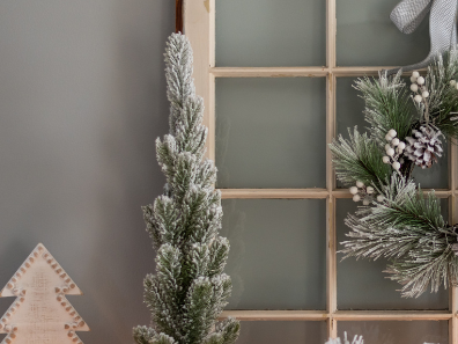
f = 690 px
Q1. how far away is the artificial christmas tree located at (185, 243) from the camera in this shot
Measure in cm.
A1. 107.1 centimeters

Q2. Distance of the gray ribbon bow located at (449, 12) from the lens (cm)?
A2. 115.2 centimeters

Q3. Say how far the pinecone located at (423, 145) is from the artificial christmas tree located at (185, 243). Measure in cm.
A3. 41.1 centimeters

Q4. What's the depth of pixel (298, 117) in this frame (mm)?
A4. 1224 millimeters

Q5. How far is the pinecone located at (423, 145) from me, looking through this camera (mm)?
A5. 1108 millimeters

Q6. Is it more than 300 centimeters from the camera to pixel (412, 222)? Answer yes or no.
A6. no

